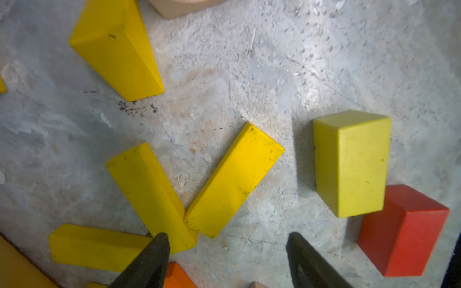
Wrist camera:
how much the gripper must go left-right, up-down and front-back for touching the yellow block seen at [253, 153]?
1.8 cm right, 3.3 cm up and 3.6 cm forward
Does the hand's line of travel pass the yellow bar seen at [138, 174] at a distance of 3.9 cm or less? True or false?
false
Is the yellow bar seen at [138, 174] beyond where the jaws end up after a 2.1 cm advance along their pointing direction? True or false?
true
